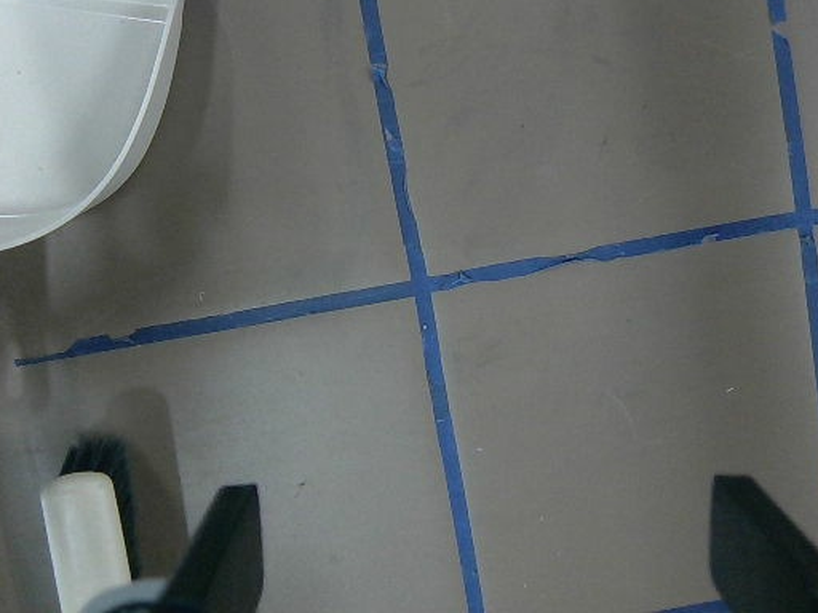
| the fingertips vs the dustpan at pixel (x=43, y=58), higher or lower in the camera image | lower |
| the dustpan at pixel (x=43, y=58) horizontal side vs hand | left |
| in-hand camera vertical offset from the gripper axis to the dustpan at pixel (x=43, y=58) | 12.7 cm up |
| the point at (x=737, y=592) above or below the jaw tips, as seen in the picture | below |
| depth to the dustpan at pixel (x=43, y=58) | 43.2 cm |
